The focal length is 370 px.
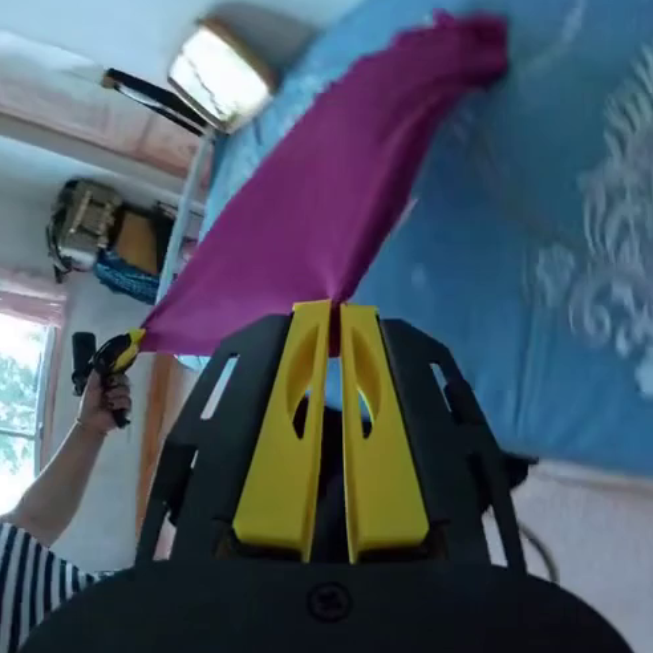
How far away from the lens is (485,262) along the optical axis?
16.40 inches

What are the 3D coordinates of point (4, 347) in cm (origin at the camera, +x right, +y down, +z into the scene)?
(-313.3, 22.2, 281.0)

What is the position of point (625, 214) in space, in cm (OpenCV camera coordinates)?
(29.7, -10.9, 28.6)

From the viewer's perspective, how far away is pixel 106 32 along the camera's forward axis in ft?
3.257

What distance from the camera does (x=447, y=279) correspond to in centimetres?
45.5

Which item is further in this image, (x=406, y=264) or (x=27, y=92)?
(x=27, y=92)

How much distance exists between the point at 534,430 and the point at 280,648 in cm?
36.7

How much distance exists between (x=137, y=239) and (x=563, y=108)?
10.003ft

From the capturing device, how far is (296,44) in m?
1.043

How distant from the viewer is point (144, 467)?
3315 millimetres

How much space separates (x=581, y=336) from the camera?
0.307 m

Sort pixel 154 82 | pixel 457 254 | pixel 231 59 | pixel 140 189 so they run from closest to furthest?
pixel 457 254, pixel 231 59, pixel 154 82, pixel 140 189

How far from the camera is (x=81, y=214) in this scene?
90.89 inches

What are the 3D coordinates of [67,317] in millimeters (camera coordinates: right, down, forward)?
(-2470, -68, 3034)

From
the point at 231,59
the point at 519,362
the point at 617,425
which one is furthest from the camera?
the point at 231,59

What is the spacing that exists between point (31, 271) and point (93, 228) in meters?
1.099

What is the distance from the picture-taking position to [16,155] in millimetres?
2038

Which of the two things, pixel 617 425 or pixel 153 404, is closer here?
pixel 617 425

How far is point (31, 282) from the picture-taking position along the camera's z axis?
2742mm

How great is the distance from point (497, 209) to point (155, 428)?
3637 mm

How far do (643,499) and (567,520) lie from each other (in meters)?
0.194

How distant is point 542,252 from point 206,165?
1411mm
